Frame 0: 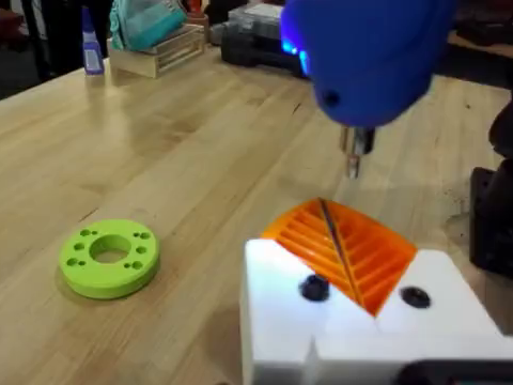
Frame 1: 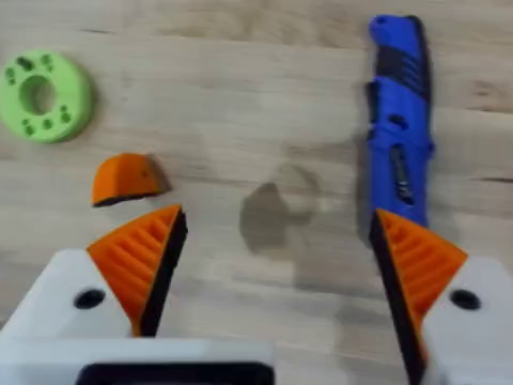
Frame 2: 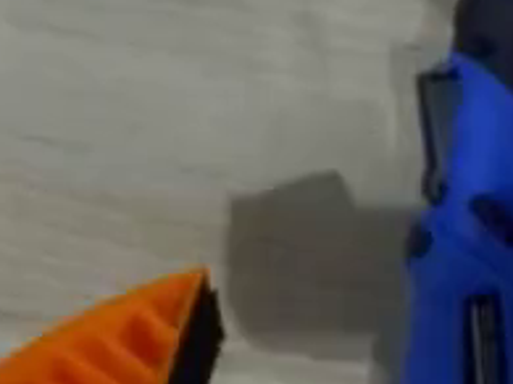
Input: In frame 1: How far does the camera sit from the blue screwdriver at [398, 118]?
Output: ~313 mm
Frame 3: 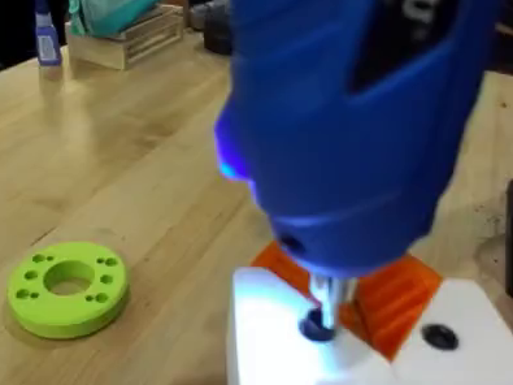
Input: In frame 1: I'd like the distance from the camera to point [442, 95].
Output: ~345 mm
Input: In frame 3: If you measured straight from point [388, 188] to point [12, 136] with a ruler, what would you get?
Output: ~566 mm
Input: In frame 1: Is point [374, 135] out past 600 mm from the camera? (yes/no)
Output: No
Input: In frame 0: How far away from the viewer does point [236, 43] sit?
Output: ~799 mm
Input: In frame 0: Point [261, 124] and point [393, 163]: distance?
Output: ~208 mm
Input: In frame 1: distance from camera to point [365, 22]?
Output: ~350 mm
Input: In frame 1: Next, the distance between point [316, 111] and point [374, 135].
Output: ~64 mm
